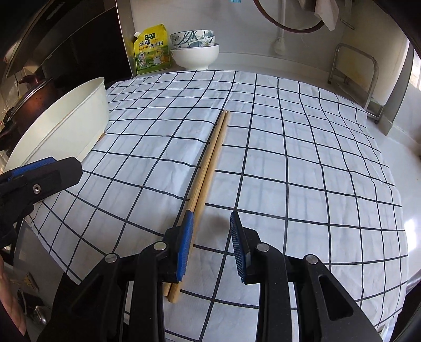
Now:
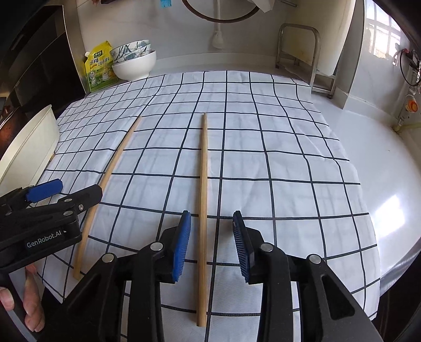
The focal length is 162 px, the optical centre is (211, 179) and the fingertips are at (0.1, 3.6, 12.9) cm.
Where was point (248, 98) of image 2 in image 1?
[318, 114]
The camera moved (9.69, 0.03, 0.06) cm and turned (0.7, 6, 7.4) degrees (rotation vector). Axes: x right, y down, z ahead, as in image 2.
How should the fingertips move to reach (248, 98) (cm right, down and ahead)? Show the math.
Same point in image 1: (318, 114)
Lens distortion: too large to triangulate
Estimated depth ≈ 24.7 cm
Right of the camera ≈ 6.3 cm
Down from the camera ≈ -13.8 cm
From the fingertips = (right, down, depth) − fingertips = (6.3, -13.8, 24.7) − (0.1, 3.6, 12.9) = (6.2, -17.4, 11.8) cm
Between the fingers? no
